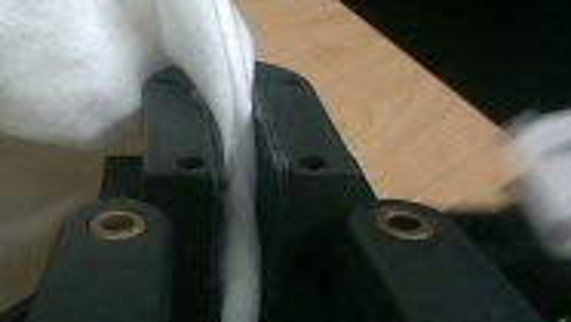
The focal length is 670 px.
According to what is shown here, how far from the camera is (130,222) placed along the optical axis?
72 millimetres

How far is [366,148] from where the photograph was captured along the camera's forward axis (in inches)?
18.78

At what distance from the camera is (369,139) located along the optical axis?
48.6 centimetres

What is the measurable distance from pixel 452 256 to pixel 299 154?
22 mm

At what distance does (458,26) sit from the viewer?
3.507 feet

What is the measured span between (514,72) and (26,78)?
102.1 cm

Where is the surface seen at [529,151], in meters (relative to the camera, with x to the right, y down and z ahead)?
(0.082, -0.004, 0.249)

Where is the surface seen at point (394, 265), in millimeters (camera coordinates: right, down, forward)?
(10, 10, 69)

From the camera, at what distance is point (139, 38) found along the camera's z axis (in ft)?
0.353

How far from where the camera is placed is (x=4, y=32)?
9.0 centimetres

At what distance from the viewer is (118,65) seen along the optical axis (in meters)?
0.104

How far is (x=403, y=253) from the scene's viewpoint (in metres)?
0.071

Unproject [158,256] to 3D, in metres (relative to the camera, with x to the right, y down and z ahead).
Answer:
(-0.013, 0.009, 0.066)

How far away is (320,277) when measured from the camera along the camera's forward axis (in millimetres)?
84
